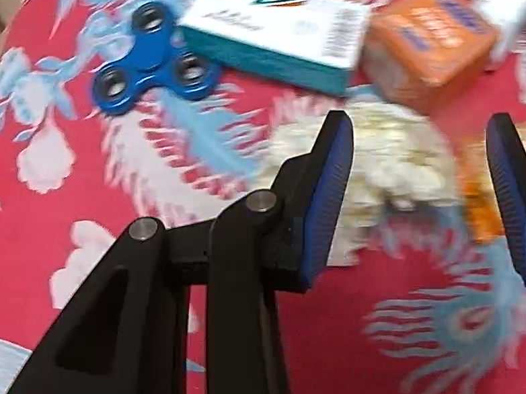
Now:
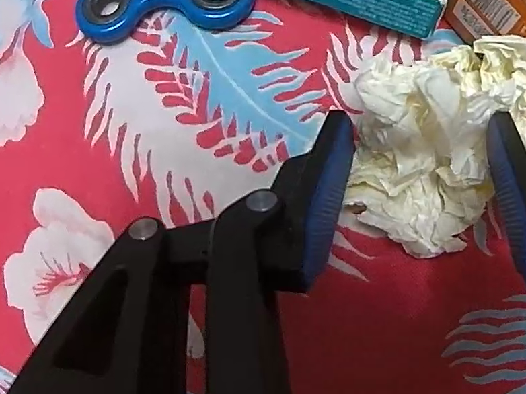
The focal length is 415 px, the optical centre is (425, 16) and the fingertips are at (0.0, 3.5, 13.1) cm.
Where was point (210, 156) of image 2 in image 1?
[193, 189]
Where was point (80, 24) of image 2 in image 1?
[95, 102]
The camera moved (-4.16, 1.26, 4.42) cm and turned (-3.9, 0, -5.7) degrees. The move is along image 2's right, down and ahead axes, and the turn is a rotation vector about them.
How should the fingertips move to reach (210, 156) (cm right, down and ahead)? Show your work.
In image 1: (193, 189)
Lens distortion: too large to triangulate
Depth by eye ≈ 11.2 cm
Right of the camera ≈ -6.7 cm
Down from the camera ≈ 4.4 cm
Offset = (right, down, depth) − fingertips = (-6.7, 4.4, 11.2) − (0.0, 3.5, 13.1) = (-6.7, 0.9, -1.9) cm
Would closing now pinch that exact spot? no
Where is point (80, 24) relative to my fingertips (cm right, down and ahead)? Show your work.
In image 1: (95, 102)
Lens distortion: too large to triangulate
Depth by eye ≈ 11.1 cm
Right of the camera ≈ -12.4 cm
Down from the camera ≈ 0.3 cm
Offset = (right, down, depth) − fingertips = (-12.4, 0.3, 11.1) − (0.0, 3.5, 13.1) = (-12.4, -3.2, -2.0) cm
Would closing now pinch that exact spot? no
